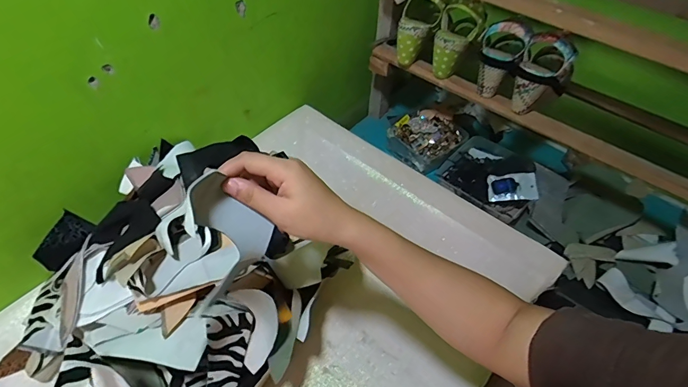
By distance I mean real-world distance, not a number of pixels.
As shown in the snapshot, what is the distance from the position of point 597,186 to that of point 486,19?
44.4cm

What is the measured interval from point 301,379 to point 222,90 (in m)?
0.49

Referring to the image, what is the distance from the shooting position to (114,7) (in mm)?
499

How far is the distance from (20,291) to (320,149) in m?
0.55

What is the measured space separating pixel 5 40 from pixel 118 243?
0.828ft

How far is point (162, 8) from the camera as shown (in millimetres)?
551

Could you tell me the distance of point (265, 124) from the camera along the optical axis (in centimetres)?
84.7

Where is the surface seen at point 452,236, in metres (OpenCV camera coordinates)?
(0.192, 0.075, 0.700)

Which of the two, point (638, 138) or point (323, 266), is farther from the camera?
point (638, 138)

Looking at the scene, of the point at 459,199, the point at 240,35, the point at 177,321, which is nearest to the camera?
the point at 177,321

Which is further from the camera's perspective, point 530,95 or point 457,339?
point 530,95

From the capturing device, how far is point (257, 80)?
2.446 feet

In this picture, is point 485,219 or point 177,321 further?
point 485,219

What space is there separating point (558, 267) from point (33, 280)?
82.8 centimetres

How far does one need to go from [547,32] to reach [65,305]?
0.83 m

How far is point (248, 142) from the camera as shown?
1.950ft

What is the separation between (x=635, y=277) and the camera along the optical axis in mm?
775

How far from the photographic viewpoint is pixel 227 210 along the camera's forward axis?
1.124 ft

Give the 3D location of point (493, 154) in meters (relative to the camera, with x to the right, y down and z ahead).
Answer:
(0.359, -0.095, 0.954)

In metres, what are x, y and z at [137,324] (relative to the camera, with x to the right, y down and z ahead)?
(-0.234, 0.148, 0.451)

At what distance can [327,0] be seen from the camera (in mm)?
821

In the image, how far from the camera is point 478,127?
1109mm

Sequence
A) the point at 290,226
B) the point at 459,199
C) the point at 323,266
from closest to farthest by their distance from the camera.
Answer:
the point at 290,226
the point at 323,266
the point at 459,199
